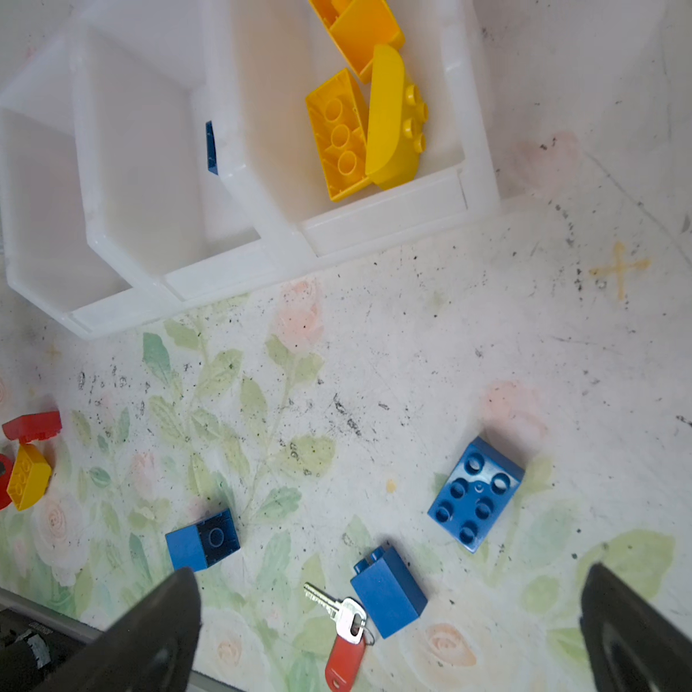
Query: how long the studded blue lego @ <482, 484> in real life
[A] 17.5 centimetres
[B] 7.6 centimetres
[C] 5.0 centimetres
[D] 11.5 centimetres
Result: C
